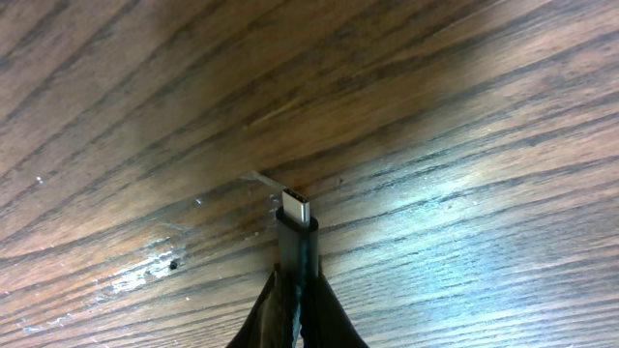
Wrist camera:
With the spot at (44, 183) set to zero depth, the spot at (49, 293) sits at 2.6 cm.
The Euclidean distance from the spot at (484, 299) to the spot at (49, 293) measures 15.2 cm.
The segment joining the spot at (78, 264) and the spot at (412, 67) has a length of 11.9 cm.
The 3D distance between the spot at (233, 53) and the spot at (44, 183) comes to 6.9 cm.
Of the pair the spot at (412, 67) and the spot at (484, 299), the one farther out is the spot at (484, 299).
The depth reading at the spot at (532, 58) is 6.3 cm.
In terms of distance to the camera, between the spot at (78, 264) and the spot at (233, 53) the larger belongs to the spot at (78, 264).
